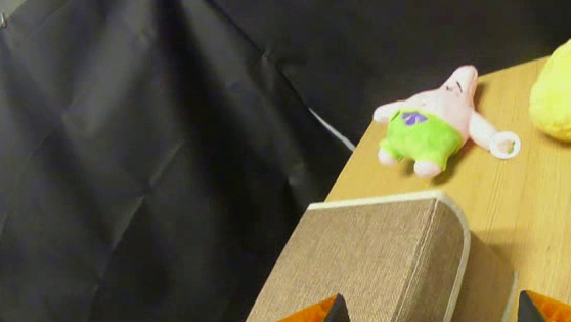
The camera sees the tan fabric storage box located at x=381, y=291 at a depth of 20.8 centimeters.
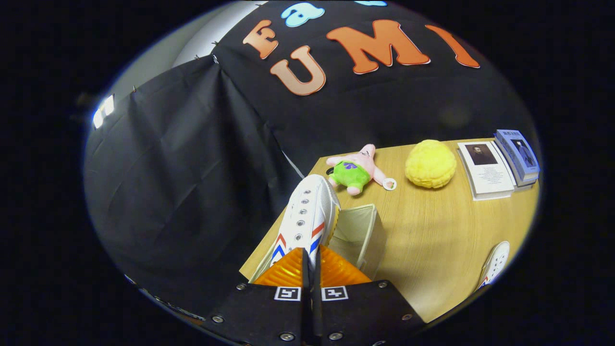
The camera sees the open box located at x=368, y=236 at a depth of 21.1 centimeters.
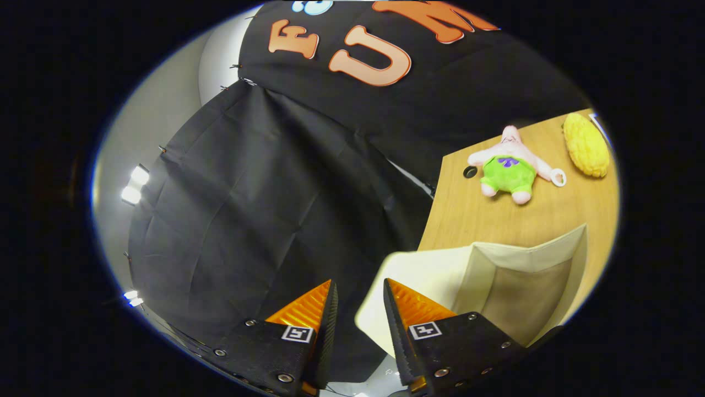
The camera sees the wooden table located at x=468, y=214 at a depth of 44.4 centimeters.
